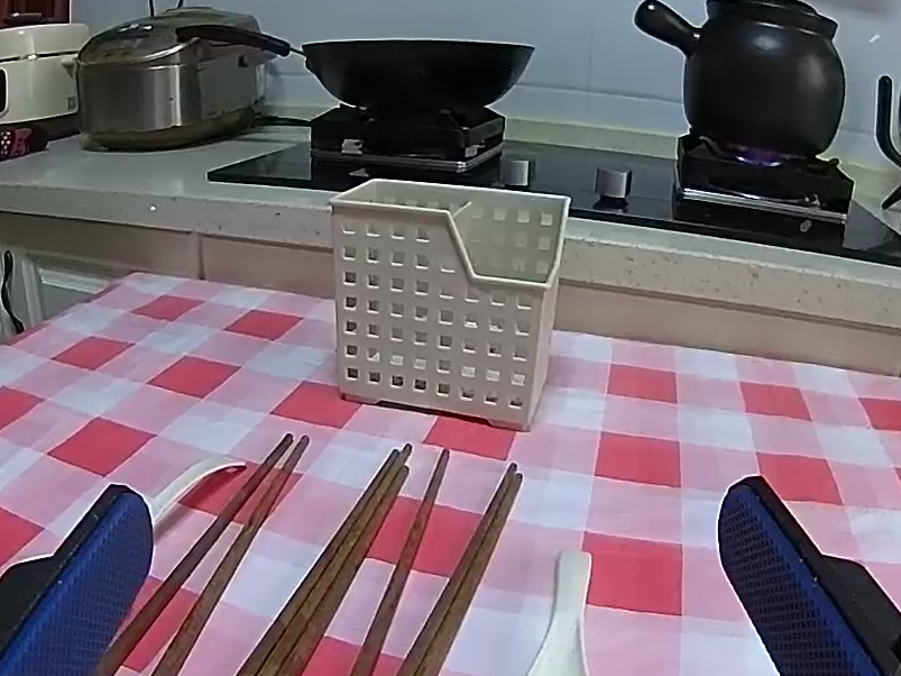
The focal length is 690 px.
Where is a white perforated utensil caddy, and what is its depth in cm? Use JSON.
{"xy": [441, 274], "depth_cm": 44.2}
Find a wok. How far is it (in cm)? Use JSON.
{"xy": [385, 76], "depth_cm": 80.8}
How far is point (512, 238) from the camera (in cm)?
50.0
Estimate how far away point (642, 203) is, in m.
0.708
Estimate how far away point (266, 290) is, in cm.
70.6
